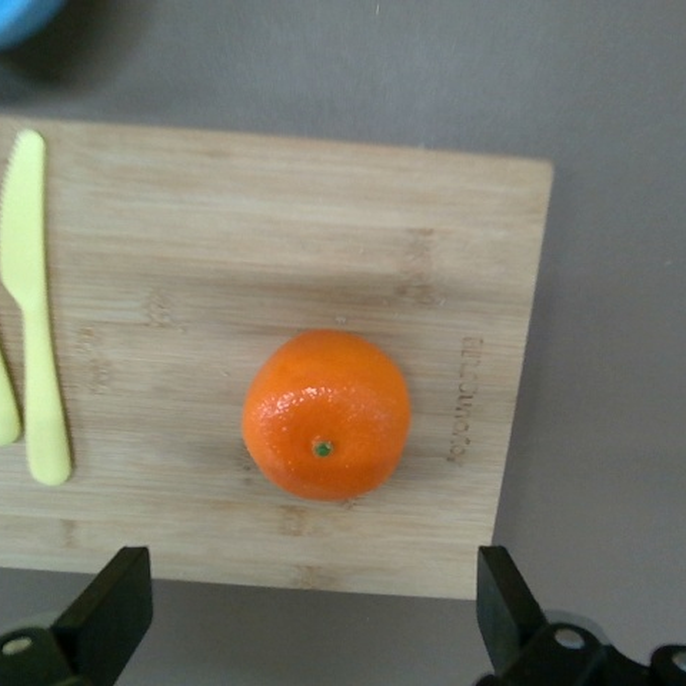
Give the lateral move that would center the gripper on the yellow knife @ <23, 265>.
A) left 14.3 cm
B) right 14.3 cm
A
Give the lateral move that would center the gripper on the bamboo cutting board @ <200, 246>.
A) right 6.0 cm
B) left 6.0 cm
B
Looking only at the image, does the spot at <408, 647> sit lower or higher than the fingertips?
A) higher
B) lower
B
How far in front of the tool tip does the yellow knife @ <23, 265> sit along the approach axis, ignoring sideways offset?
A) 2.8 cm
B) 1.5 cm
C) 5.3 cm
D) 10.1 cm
D
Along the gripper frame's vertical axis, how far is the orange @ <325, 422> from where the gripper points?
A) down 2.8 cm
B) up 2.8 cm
B
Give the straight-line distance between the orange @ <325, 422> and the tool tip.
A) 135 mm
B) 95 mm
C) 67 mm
C
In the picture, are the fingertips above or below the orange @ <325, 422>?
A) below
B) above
A
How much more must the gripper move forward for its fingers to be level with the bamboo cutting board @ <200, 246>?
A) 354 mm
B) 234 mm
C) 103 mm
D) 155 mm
C
